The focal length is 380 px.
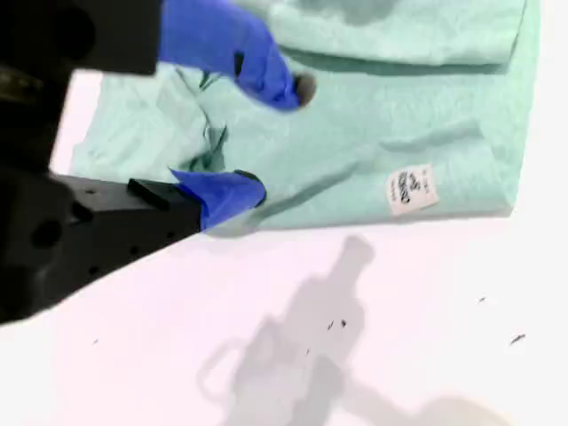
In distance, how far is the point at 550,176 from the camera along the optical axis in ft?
0.474

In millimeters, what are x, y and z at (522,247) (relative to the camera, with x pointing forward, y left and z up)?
(147, -83, -17)

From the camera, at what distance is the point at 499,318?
0.149 meters

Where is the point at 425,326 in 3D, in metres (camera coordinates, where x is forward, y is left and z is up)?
(0.163, -0.051, -0.056)

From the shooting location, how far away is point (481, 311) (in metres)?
0.153

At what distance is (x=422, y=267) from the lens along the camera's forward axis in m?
0.165

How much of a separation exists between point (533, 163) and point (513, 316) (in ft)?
0.209

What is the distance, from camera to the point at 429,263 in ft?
0.538

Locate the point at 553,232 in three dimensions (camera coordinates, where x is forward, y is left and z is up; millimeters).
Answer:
(143, -91, -11)

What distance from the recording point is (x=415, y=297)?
0.166 m

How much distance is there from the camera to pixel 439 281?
16.1cm

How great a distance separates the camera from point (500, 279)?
0.150 m

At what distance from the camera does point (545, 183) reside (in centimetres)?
14.5

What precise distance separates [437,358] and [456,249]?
50mm
